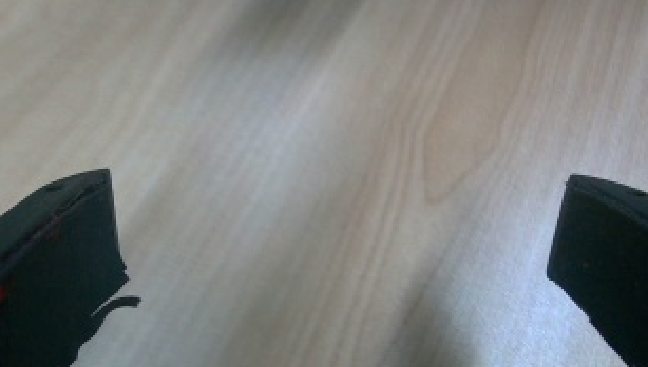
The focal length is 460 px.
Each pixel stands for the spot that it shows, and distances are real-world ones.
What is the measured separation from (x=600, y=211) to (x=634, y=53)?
126mm

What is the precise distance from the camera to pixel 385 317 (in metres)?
0.132

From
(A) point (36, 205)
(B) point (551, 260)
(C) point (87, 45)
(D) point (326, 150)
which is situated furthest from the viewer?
(C) point (87, 45)

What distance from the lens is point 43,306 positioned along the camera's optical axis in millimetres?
64

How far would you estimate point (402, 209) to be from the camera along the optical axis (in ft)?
0.482

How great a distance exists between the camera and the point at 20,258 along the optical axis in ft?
0.194

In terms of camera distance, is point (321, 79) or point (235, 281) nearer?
point (235, 281)

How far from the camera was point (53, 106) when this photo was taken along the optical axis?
166 millimetres

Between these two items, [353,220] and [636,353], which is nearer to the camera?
[636,353]

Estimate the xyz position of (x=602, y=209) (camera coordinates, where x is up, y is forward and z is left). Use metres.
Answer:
(-0.004, 0.081, -0.047)

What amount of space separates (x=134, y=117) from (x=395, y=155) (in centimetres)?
9.5

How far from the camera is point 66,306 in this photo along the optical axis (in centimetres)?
7.0

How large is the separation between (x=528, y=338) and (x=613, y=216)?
2.51 inches

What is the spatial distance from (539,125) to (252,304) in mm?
113

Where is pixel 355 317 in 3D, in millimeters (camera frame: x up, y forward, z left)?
(-38, 132, -9)

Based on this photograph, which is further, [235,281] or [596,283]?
[235,281]

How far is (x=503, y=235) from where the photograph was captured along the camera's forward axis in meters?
0.143

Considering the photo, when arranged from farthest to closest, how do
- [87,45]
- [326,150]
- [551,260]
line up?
[87,45], [326,150], [551,260]

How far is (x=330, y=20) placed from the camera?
0.184 m

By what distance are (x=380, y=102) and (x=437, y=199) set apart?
4.1 cm

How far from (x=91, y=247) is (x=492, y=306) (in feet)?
0.353

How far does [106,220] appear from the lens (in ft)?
0.260

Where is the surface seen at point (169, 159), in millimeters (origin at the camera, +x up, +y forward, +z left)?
(8, 156, 54)
